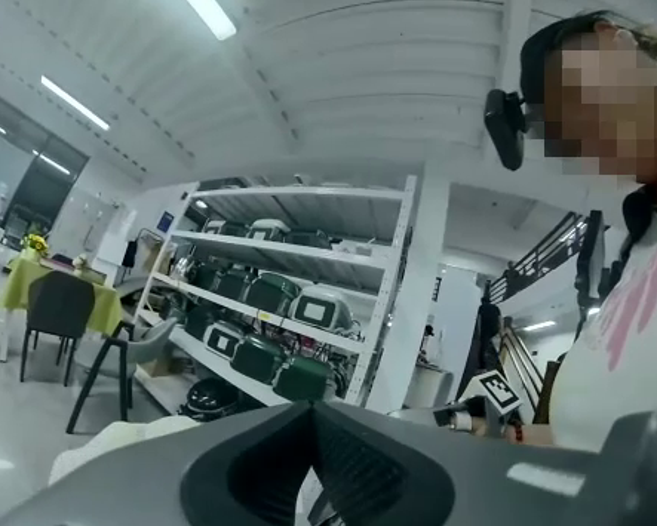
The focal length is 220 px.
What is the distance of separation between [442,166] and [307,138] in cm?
143.1

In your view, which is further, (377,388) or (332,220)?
(332,220)

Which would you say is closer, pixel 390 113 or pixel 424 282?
pixel 424 282

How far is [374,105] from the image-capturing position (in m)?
1.80

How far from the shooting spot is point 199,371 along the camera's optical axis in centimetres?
184.5

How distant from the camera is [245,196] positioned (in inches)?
69.16

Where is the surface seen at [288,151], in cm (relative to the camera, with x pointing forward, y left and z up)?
(237.5, 42.2, 124.4)

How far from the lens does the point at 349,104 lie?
1857 mm

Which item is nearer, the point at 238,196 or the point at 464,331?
the point at 238,196

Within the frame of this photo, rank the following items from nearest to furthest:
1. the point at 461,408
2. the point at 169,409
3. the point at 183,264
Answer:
the point at 461,408, the point at 169,409, the point at 183,264

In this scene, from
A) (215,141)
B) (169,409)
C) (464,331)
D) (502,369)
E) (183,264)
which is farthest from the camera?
(502,369)

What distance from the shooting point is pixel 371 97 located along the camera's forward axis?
1726 millimetres

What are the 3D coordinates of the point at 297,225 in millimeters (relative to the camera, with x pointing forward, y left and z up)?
(2054, 283, 346)

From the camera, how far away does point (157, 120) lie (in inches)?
94.30

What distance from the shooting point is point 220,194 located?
1819 millimetres

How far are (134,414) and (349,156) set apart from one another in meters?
2.87

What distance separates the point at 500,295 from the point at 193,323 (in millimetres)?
7315

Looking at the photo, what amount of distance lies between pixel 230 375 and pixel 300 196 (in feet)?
4.17

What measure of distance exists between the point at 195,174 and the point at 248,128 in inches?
57.37

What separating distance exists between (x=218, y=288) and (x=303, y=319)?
788mm

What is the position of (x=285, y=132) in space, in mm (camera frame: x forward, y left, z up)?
(2223, 428, 1395)

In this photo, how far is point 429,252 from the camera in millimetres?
1557

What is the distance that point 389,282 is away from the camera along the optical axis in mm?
1072
